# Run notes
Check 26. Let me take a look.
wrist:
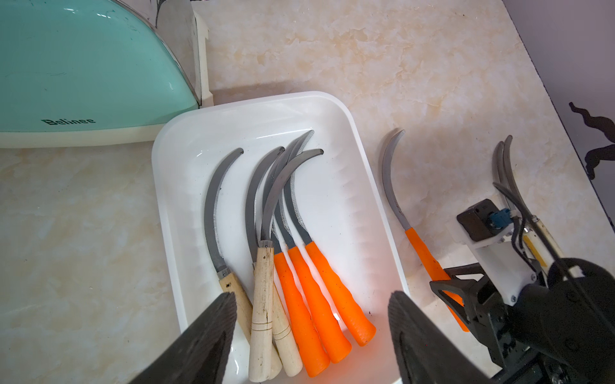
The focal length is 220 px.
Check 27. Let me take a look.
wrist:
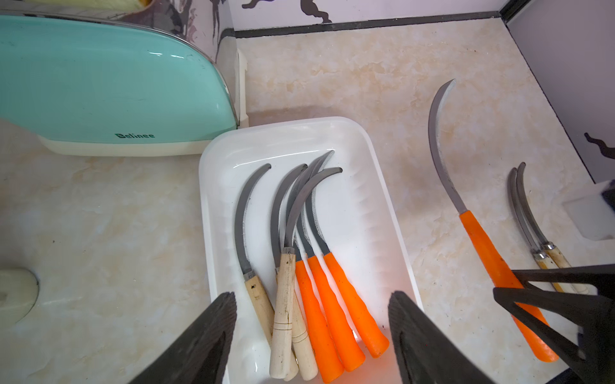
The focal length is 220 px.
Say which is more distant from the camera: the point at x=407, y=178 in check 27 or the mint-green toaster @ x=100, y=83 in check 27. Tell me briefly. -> That's the point at x=407, y=178 in check 27.
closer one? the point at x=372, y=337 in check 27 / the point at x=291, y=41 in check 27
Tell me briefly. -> I'd say the point at x=372, y=337 in check 27.
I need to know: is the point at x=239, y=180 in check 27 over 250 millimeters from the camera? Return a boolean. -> True
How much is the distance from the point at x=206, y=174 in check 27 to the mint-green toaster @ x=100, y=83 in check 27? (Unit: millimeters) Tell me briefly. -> I get 123 millimeters.
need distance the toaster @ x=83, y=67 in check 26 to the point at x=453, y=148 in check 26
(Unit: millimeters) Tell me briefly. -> They're about 521 millimeters apart.
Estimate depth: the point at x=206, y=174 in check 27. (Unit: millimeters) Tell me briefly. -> It's 272 millimeters away.
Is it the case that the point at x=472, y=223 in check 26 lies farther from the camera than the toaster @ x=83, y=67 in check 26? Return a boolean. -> True
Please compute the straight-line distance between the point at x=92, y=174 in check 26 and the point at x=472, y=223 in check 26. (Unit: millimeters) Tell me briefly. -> Just about 459 millimeters.
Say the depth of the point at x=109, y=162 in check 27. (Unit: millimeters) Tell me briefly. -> I'd say 320 millimeters.
